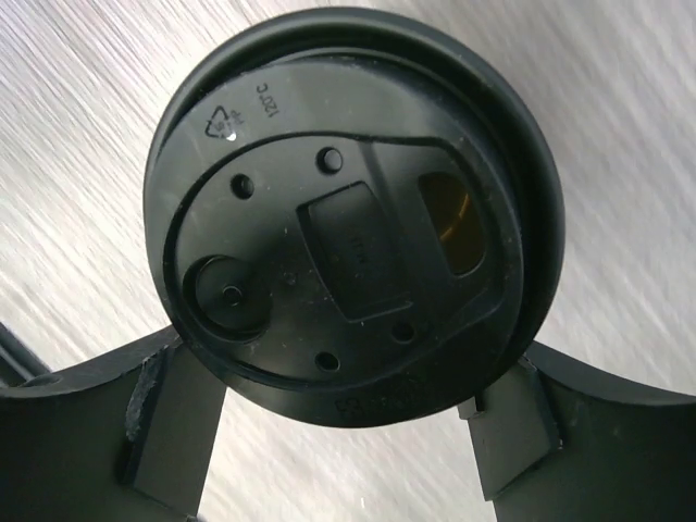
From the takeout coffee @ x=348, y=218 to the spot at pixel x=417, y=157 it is sixteen millimetres.
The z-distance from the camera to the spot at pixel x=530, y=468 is eighty-six millimetres.
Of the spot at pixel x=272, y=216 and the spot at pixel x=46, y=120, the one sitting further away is the spot at pixel x=46, y=120.
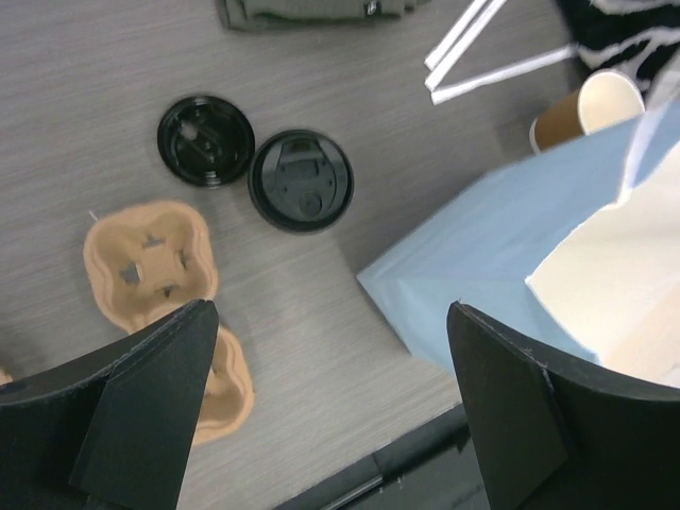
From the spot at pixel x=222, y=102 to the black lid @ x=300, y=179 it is one hundred thirty-three millimetres.
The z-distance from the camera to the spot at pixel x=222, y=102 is four hundred millimetres.
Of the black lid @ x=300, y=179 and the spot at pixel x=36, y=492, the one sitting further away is the black lid @ x=300, y=179.
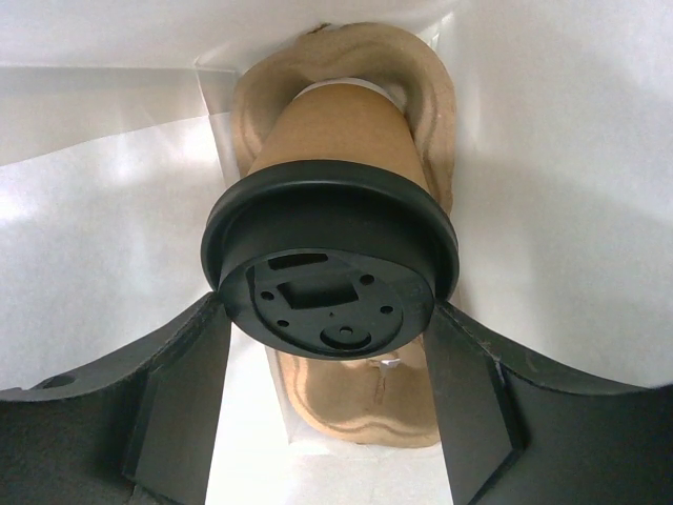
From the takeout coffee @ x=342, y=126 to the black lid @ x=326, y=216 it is fifty millimetres.
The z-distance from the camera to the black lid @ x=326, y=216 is one hundred nine millimetres.
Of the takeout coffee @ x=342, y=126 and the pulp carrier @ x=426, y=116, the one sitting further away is the pulp carrier.
